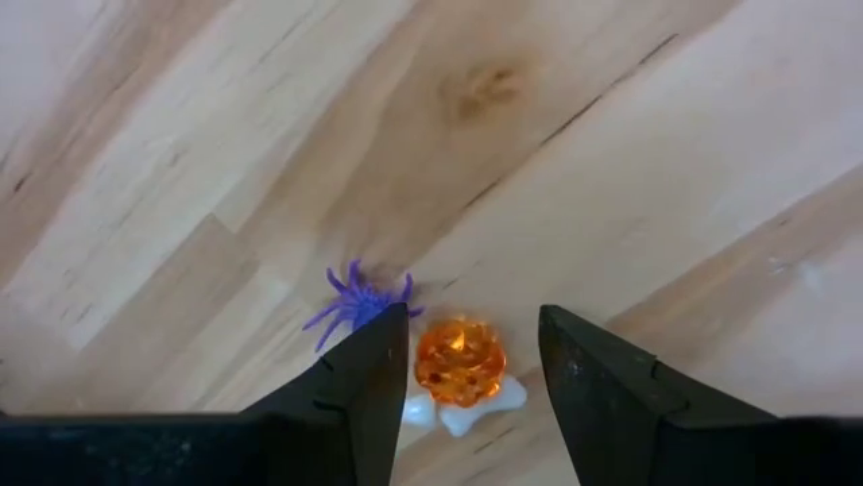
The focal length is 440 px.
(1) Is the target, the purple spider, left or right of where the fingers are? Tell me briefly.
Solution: Left.
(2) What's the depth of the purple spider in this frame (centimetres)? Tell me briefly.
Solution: 11.7 cm from the camera.
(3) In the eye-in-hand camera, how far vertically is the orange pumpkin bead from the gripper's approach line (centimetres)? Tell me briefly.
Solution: Go 1.2 cm down.
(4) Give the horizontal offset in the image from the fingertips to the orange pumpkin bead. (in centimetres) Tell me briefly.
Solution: For the orange pumpkin bead: 0.4 cm to the left.
